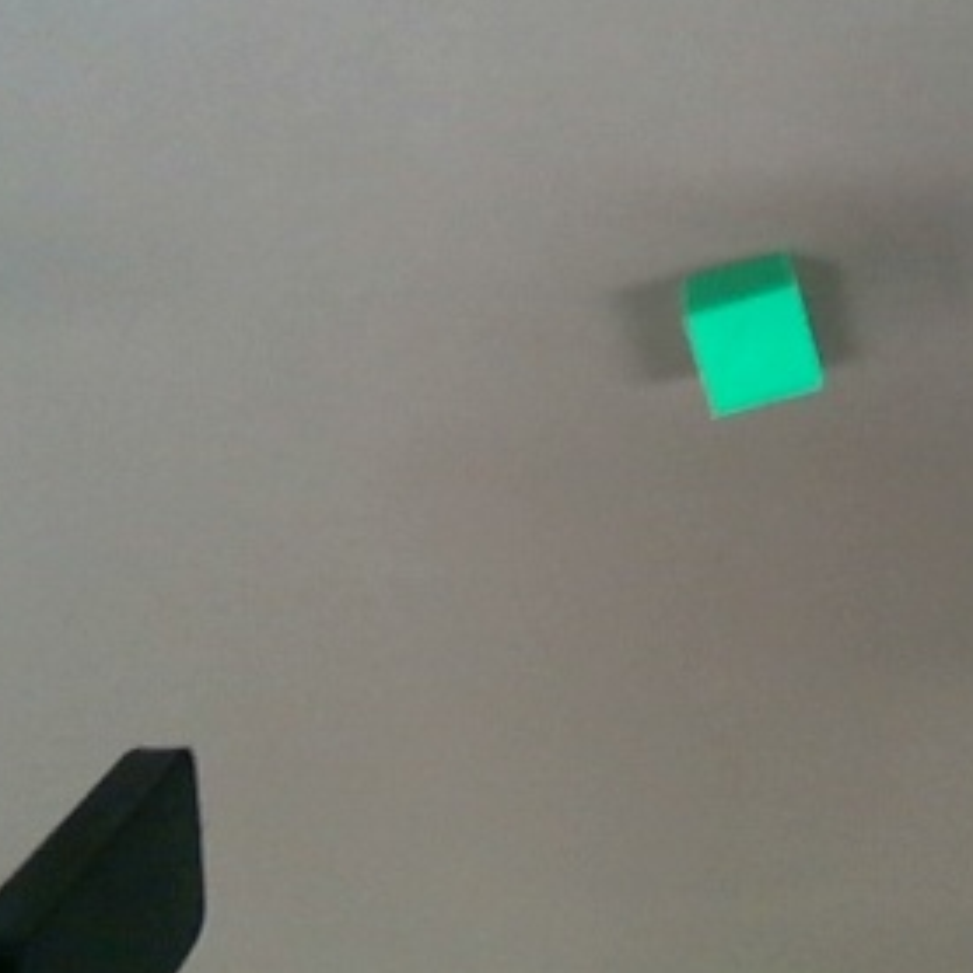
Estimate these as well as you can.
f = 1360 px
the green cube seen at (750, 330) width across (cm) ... 3.5
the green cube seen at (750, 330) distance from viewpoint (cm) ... 41.3
